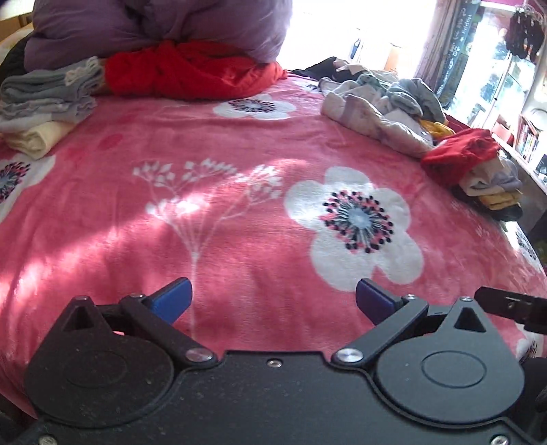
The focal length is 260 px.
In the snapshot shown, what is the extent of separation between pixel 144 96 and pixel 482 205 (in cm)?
85.6

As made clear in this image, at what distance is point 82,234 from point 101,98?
0.44 m

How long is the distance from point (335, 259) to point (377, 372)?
0.24 meters

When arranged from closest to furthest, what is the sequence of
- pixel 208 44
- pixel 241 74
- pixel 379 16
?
pixel 208 44 → pixel 241 74 → pixel 379 16

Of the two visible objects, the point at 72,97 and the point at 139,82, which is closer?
the point at 72,97

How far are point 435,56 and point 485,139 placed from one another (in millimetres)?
1996

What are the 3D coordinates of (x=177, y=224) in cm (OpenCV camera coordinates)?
(-10.7, 0.3, 26.5)

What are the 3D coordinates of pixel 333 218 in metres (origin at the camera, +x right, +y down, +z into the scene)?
(0.077, -0.004, 0.330)

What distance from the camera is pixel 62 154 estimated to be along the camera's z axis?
0.29 m

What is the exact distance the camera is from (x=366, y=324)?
23.1 centimetres

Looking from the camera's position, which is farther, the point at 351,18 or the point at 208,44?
the point at 351,18

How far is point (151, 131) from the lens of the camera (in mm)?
388

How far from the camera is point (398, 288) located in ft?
0.89

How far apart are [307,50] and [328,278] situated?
11.299 feet

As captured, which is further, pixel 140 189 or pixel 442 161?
pixel 442 161

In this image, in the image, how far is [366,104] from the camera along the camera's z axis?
1.728 ft

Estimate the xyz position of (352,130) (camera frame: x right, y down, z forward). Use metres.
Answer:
(0.189, -0.221, 0.575)

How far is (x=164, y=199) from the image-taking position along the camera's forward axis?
28.7 centimetres

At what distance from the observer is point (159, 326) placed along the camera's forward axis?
7.0cm

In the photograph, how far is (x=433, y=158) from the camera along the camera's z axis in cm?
45.9

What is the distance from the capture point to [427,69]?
66.47 inches

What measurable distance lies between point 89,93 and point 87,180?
0.22m

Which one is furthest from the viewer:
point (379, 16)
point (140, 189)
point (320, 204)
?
point (379, 16)
